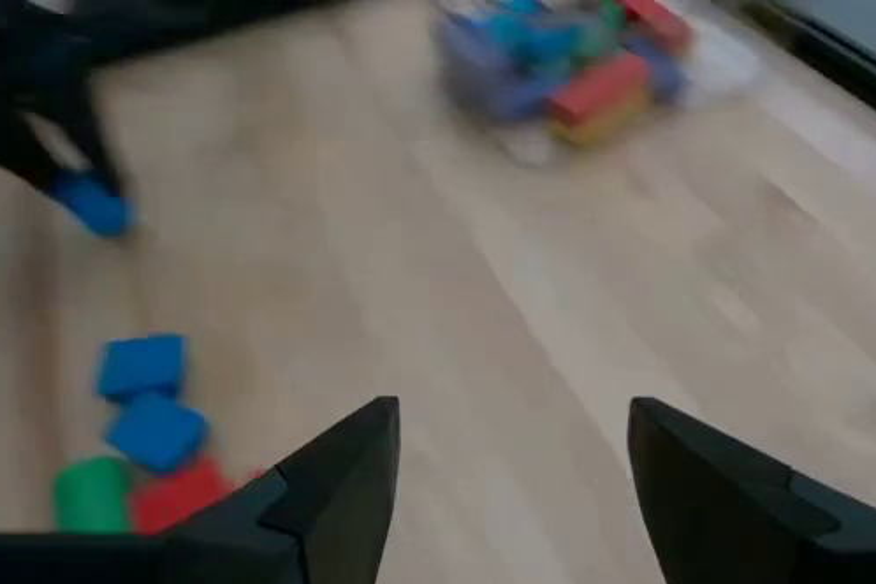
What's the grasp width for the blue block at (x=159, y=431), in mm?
30mm.
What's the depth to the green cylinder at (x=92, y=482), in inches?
9.3in.
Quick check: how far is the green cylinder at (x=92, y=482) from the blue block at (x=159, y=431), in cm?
3.2cm.
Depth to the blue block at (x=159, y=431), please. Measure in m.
0.256m.
